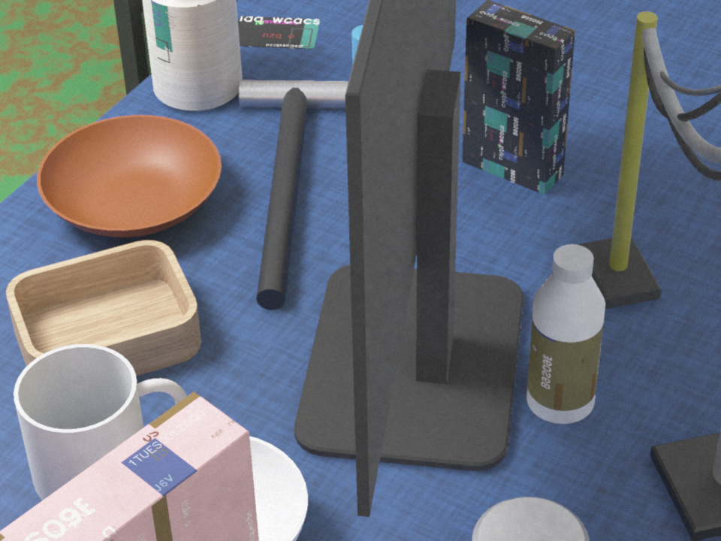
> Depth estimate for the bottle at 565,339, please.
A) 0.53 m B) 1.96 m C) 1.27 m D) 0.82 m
C)
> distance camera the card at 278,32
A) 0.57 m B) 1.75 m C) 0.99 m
B)
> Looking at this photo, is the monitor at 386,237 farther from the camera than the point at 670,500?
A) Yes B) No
B)
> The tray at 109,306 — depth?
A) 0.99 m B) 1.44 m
B)
